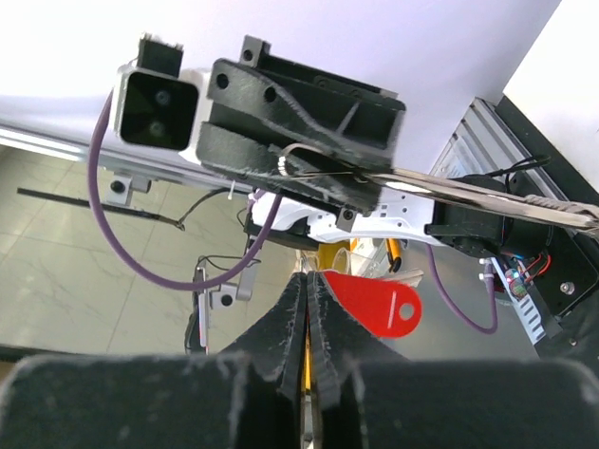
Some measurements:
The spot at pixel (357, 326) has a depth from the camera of 9.2 cm.
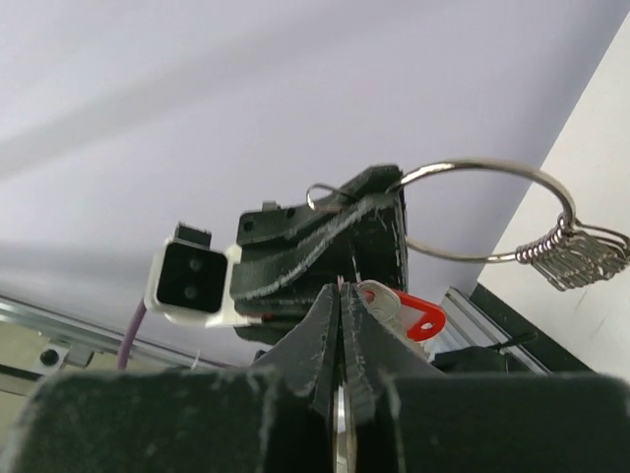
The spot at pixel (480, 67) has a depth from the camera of 62.9 cm.
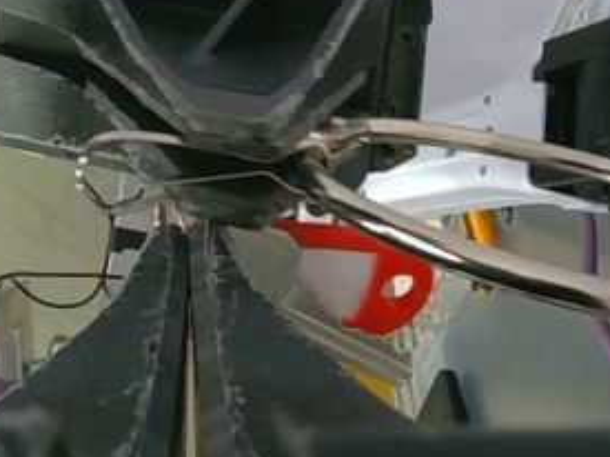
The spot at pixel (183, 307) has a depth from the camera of 10.7 cm.
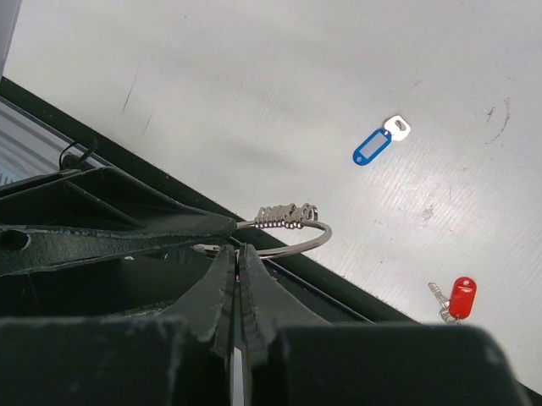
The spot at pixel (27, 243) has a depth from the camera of 12.4 cm.
